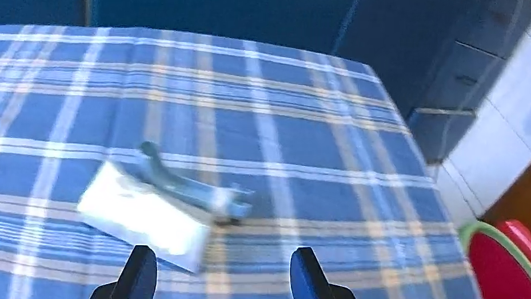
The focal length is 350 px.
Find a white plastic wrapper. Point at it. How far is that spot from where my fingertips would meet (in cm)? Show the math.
Where the fingertips would meet: pixel (225, 255), depth: about 13.1 cm
White plastic wrapper: pixel (118, 204), depth: about 17.3 cm
Forward = object depth - fingertip depth = 17.3 - 13.1 = 4.2 cm
Right of the fingertips: about -5.5 cm
Down from the fingertips: about -1.4 cm
Distance = sqrt(forward^2 + right^2 + down^2) = sqrt(4.2^2 + (-5.5)^2 + (-1.4)^2) = 7.1 cm
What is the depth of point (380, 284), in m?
0.200
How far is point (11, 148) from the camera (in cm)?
21.1
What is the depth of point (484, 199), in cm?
105.8
